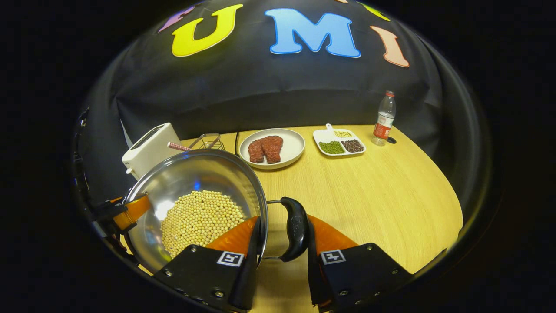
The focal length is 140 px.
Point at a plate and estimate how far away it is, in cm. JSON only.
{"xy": [294, 141], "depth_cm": 46.4}
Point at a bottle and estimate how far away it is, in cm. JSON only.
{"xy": [387, 108], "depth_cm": 32.9}
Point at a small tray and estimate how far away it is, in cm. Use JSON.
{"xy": [325, 136], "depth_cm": 47.1}
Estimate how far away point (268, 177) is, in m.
0.36
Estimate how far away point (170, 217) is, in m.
0.18
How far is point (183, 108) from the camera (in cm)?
47.9
